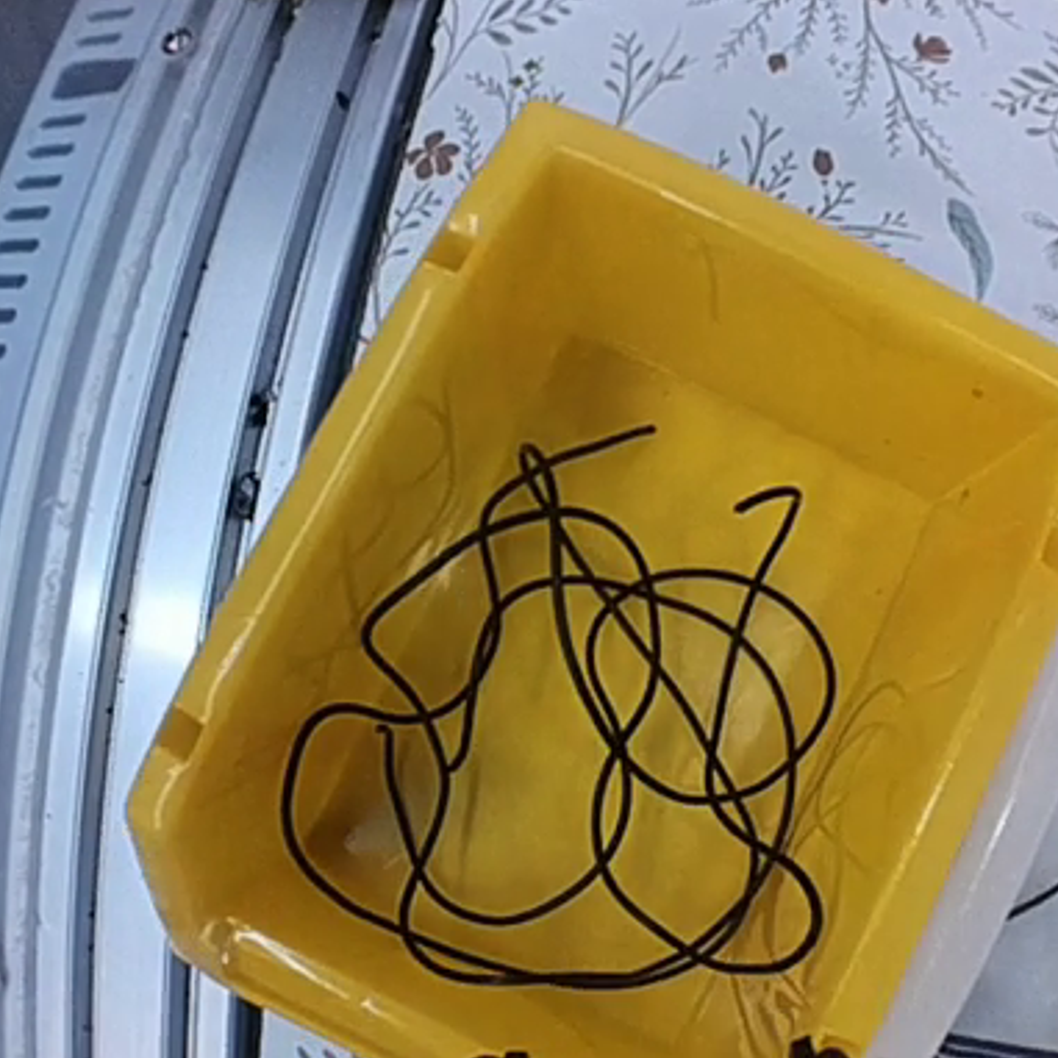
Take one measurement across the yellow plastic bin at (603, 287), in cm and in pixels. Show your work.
Physical size ≈ 11.8 cm
Opposite edges: (290, 488), (968, 827)
Size in pixels = √((968 − 290)² + (827 − 488)²) = 758 px
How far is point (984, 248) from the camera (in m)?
0.233
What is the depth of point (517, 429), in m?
0.214
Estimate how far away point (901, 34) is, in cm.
24.1
